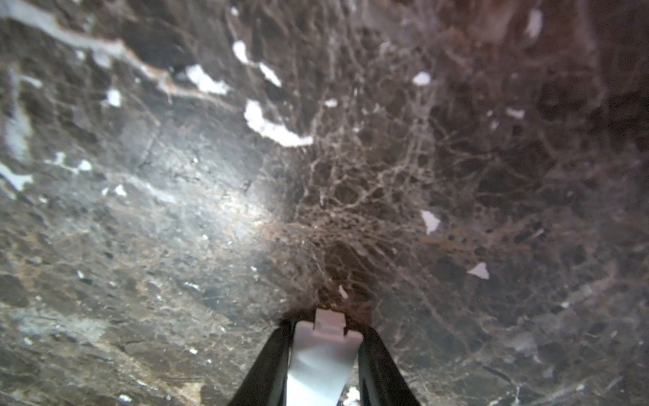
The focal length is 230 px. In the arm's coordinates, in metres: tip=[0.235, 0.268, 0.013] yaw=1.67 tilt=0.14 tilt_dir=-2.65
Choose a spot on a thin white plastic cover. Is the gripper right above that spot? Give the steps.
Thin white plastic cover: at (320, 366)
Spot straight below the gripper: (319, 340)
Gap right in the picture ≈ 0.001 m
Gap up in the picture ≈ -0.004 m
Picture right, in the arm's axes = (cos(yaw), sin(yaw)) = (cos(1.67), sin(1.67)) = (-0.099, 0.995)
Picture up, in the arm's axes = (-sin(yaw), cos(yaw)) = (-0.995, -0.099)
Move = gap right × picture right + gap up × picture up = 0.001 × (-0.099, 0.995) + (-0.004) × (-0.995, -0.099) = (0.004, 0.001) m
Target = tip + move = (0.235, 0.268) + (0.004, 0.001) = (0.239, 0.269) m
Distance to move = √(0.004² + 0.001²) = 0.004 m
Lined up (within 0.02 m)? 0.004 < 0.02, so yes
